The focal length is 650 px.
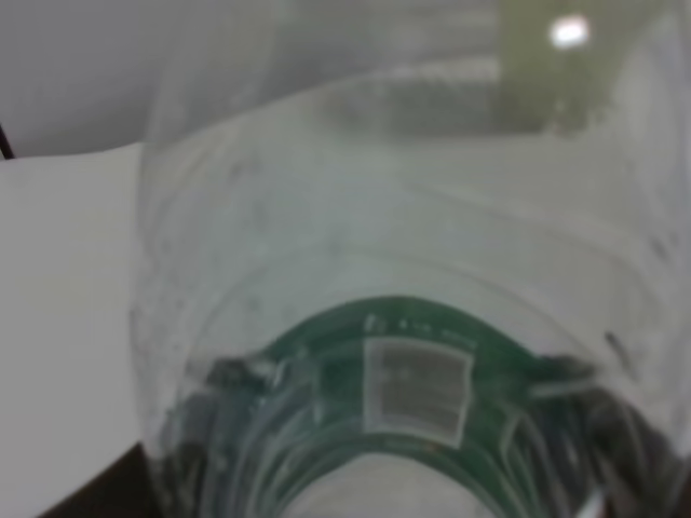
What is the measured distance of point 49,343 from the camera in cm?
31.7

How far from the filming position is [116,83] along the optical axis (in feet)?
1.500

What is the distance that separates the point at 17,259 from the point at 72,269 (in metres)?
0.033

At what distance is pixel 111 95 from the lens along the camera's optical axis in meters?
0.458

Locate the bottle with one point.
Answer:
[410,271]

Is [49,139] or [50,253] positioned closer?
[50,253]

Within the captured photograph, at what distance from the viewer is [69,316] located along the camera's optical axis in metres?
0.331

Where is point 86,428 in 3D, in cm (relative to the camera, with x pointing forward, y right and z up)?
(28.4, -11.0, -7.5)

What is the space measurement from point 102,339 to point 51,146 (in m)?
0.209

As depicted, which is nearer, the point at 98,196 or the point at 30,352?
the point at 30,352

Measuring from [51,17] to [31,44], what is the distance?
0.92 inches

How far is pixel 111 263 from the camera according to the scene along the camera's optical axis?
1.185 feet

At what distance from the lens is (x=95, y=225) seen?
0.386 meters

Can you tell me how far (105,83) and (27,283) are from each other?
0.171 metres

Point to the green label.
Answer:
[416,372]

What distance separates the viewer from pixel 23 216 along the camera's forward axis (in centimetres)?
39.4

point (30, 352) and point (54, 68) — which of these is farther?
point (54, 68)

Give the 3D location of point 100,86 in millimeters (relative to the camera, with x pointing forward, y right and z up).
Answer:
(456, -167, 116)

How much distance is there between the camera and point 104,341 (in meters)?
0.321
